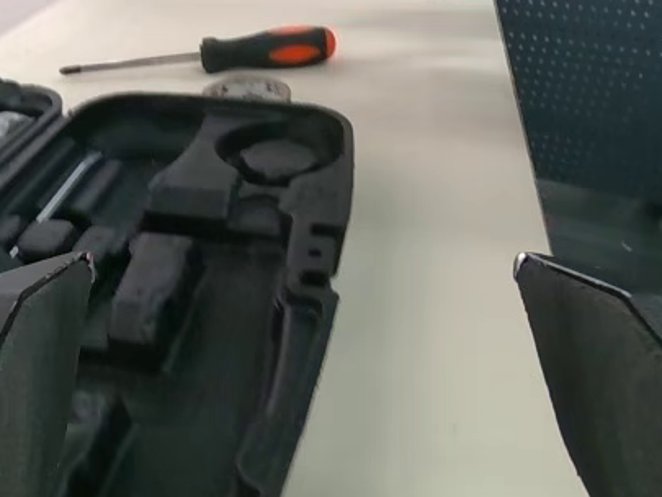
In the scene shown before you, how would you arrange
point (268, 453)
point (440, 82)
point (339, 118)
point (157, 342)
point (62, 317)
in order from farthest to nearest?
point (440, 82) → point (339, 118) → point (157, 342) → point (268, 453) → point (62, 317)

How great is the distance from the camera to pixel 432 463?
18.4cm

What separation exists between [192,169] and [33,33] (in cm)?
30.9

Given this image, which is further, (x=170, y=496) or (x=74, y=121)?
(x=74, y=121)

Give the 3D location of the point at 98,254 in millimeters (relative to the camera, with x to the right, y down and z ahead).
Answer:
(-81, 2, 219)

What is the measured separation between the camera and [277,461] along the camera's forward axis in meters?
0.153

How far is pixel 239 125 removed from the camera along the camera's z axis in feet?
1.008

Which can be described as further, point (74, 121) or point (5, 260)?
point (74, 121)

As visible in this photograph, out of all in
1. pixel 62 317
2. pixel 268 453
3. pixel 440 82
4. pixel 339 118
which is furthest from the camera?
pixel 440 82

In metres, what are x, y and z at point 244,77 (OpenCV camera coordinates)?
(-0.053, -0.104, 0.389)

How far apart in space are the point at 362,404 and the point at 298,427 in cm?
4.3

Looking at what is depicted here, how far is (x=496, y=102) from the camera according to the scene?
1.268ft

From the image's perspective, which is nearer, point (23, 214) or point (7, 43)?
point (23, 214)

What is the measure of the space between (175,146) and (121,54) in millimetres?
177

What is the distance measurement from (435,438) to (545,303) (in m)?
0.103

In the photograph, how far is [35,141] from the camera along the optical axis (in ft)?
0.910

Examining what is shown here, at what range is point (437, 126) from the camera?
0.362 m

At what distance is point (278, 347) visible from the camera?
0.193 metres

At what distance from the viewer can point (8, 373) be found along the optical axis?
0.219ft

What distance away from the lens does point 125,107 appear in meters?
0.316

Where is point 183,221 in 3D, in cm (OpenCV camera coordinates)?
(-5.8, -1.1, 25.1)

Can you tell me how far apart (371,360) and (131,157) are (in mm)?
160

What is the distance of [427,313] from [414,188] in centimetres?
8.7
